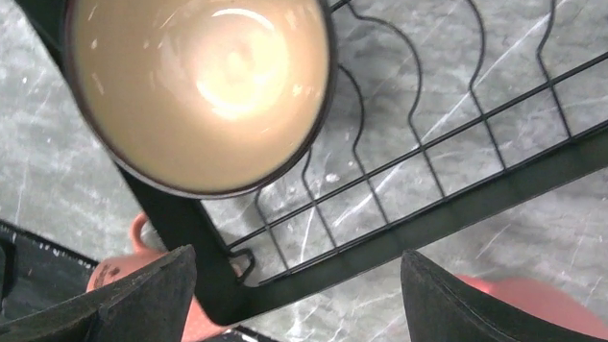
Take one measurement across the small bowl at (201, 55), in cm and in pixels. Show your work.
Physical size ≈ 12.1 cm
Edge pixels: (71, 87), (333, 87)
Size in the image = 333 - 71 = 262 px
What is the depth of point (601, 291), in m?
0.26
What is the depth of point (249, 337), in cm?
32.1
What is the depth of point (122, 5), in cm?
19.2
